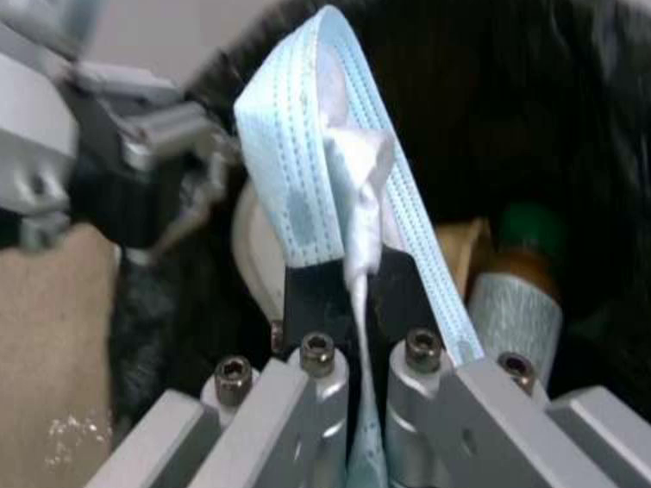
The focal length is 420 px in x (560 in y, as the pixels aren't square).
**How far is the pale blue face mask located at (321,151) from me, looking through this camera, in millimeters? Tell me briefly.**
It's about 107 millimetres away.

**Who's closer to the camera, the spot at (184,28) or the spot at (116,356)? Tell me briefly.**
The spot at (116,356) sits closer.

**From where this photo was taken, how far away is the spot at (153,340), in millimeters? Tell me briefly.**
164 millimetres.

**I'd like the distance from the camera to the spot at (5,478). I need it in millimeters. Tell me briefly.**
471 millimetres from the camera.

